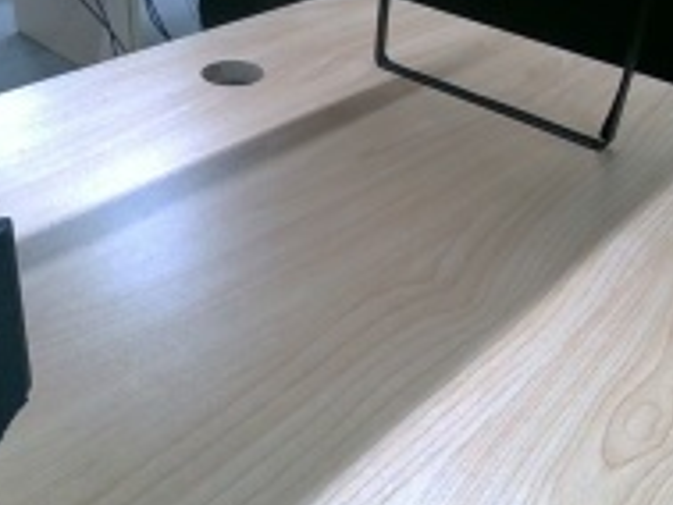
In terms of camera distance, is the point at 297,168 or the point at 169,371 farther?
the point at 297,168

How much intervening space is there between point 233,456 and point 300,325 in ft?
0.334

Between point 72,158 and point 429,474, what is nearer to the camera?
point 429,474

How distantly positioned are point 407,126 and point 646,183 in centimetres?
20.0

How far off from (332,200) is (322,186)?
0.080 ft

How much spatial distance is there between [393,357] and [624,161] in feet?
1.060

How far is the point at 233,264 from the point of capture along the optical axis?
1.633ft

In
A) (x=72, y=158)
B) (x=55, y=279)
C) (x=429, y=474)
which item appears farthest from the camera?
(x=72, y=158)

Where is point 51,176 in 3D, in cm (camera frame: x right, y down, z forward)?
(-21.9, -5.9, 58.1)

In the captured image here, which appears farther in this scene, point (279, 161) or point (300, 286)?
point (279, 161)

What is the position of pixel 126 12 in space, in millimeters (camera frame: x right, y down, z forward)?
(-542, -619, 1933)

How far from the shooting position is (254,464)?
36.6 cm

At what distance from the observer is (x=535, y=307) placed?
0.479 meters

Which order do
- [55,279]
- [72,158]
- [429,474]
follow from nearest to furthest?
[429,474], [55,279], [72,158]

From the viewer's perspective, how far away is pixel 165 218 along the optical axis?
0.538 metres

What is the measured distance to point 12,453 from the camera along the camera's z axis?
36.2 centimetres

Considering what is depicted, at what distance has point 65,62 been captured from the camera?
7.518 feet

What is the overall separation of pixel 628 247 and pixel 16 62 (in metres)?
2.175

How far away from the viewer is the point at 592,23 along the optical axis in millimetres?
1108

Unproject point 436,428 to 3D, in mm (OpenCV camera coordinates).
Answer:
(49, 87, 391)

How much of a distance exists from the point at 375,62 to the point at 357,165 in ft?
0.753

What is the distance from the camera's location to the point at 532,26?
47.34 inches

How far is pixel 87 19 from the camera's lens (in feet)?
6.922
